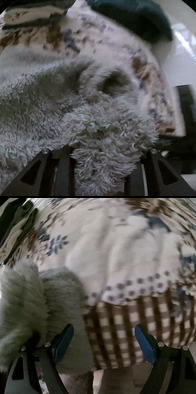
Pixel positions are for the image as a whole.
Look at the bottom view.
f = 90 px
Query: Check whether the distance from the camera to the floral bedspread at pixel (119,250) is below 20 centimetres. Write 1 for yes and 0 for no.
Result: 1
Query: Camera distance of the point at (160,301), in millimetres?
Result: I'd estimate 111 millimetres.
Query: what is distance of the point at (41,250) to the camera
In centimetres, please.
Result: Depth: 18.4 centimetres.
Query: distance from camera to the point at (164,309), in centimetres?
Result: Looks like 10.9 centimetres.
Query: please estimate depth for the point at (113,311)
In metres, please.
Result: The point at (113,311) sits about 0.135 metres away.
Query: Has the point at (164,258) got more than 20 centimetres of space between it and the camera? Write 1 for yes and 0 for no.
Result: 0
